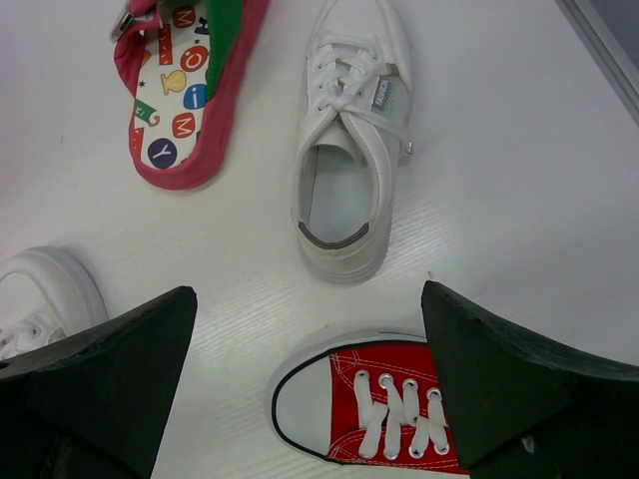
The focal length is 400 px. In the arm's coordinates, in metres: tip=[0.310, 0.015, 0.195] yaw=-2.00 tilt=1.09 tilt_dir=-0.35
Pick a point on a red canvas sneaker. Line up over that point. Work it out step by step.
Red canvas sneaker: at (355, 399)
Spot straight below the gripper: (351, 310)
Error right in the image ≈ 0.006 m
Error up in the image ≈ -0.060 m
Image right, in the arm's axes = (cos(yaw), sin(yaw)) = (cos(-2.00), sin(-2.00)) = (-0.416, -0.909)
Image up, in the arm's axes = (-sin(yaw), cos(yaw)) = (0.909, -0.416)
Move = error right × image right + error up × image up = 0.006 × (-0.416, -0.909) + (-0.060) × (0.909, -0.416) = (-0.057, 0.020) m
New position = tip + move = (0.310, 0.015) + (-0.057, 0.020) = (0.253, 0.035) m
Distance to move = √((-0.057)² + 0.020²) = 0.060 m
Lined up before the move (within 0.02 m)? 0.060 ≥ 0.02, so no
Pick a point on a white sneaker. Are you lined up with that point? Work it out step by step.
White sneaker: at (357, 80)
Spot straight below the gripper: (351, 310)
Error right in the image ≈ 0.016 m
Error up in the image ≈ 0.156 m
Image right, in the arm's axes = (cos(yaw), sin(yaw)) = (cos(-2.00), sin(-2.00)) = (-0.416, -0.909)
Image up, in the arm's axes = (-sin(yaw), cos(yaw)) = (0.909, -0.416)
Move = error right × image right + error up × image up = 0.016 × (-0.416, -0.909) + 0.156 × (0.909, -0.416) = (0.135, -0.079) m
New position = tip + move = (0.310, 0.015) + (0.135, -0.079) = (0.445, -0.064) m
Distance to move = √(0.135² + (-0.079)²) = 0.156 m
Lined up (within 0.02 m)? 0.156 ≥ 0.02, so no
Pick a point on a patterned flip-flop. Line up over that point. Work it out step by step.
Patterned flip-flop: at (183, 55)
Spot straight below the gripper: (351, 310)
Error right in the image ≈ -0.130 m
Error up in the image ≈ 0.213 m
Image right, in the arm's axes = (cos(yaw), sin(yaw)) = (cos(-2.00), sin(-2.00)) = (-0.416, -0.909)
Image up, in the arm's axes = (-sin(yaw), cos(yaw)) = (0.909, -0.416)
Move = error right × image right + error up × image up = -0.130 × (-0.416, -0.909) + 0.213 × (0.909, -0.416) = (0.248, 0.030) m
New position = tip + move = (0.310, 0.015) + (0.248, 0.030) = (0.558, 0.045) m
Distance to move = √(0.248² + 0.030²) = 0.250 m
Lined up before the move (within 0.02 m)? 0.250 ≥ 0.02, so no
